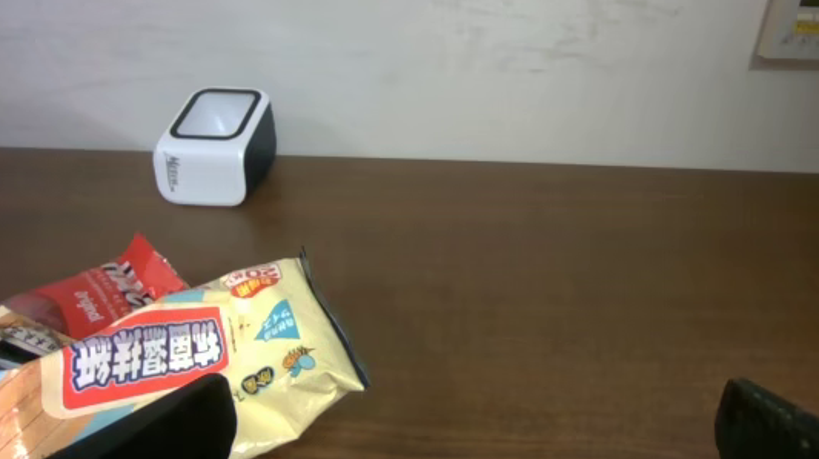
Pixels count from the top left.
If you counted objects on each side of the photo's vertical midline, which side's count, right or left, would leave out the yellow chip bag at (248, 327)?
right
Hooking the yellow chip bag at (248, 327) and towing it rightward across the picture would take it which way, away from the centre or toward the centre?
toward the centre
